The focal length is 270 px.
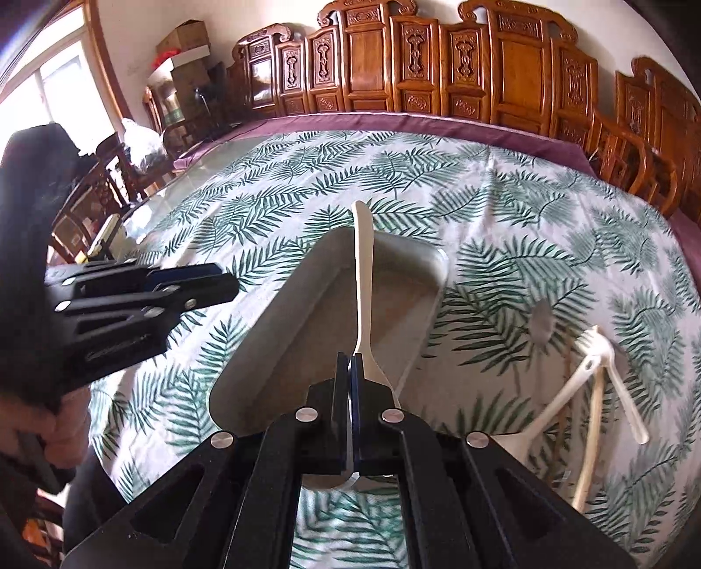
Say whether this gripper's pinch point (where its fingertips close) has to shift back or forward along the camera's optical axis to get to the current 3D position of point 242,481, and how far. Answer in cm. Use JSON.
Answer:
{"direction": "back", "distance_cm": 6.7}

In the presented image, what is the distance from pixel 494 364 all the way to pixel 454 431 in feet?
0.224

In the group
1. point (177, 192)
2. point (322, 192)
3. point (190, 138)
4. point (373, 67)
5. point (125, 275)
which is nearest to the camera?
point (125, 275)

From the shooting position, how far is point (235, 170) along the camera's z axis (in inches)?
22.10

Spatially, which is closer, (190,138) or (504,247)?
(504,247)

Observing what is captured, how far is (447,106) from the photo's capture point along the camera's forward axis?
90.0cm

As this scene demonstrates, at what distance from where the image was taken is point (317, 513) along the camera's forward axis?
0.153 metres

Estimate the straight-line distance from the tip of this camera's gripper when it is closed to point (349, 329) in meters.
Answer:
0.118

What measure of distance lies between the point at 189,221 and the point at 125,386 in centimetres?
33.6

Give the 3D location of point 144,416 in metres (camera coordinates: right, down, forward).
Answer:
(-0.230, 0.136, 0.215)

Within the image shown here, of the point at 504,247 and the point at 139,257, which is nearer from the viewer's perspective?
the point at 504,247

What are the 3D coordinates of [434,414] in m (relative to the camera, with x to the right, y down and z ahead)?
(0.067, 0.093, 0.189)

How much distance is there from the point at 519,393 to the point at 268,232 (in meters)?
0.359

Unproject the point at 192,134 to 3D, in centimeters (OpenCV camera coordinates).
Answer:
(-98.4, -101.7, 126.4)

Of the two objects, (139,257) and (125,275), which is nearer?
(125,275)

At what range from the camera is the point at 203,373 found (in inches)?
9.54

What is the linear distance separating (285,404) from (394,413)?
0.518ft

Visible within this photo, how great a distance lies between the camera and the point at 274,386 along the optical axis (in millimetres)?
223

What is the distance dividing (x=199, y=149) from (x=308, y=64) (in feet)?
2.505

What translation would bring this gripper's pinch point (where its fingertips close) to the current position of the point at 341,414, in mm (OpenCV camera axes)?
(-4, 3, -45)

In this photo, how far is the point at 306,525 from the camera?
14.7 cm

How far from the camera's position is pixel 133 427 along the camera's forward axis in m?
0.206

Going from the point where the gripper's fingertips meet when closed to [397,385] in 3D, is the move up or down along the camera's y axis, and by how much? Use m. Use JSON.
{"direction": "down", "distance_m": 0.036}

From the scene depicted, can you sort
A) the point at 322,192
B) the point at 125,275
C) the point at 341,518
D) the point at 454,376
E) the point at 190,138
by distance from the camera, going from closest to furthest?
the point at 125,275
the point at 341,518
the point at 454,376
the point at 322,192
the point at 190,138

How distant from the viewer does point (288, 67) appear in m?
1.086

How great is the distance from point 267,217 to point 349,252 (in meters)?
0.186

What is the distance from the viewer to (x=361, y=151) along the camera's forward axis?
1.620 feet
